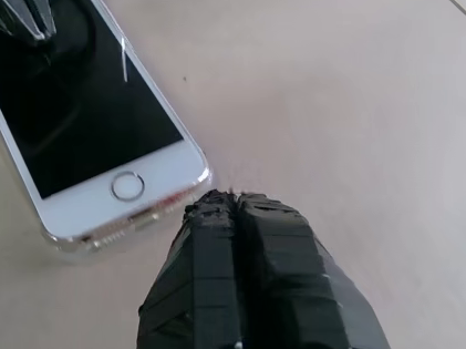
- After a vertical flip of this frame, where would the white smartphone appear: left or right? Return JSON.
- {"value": "left"}
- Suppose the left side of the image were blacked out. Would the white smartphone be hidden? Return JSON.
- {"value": "yes"}
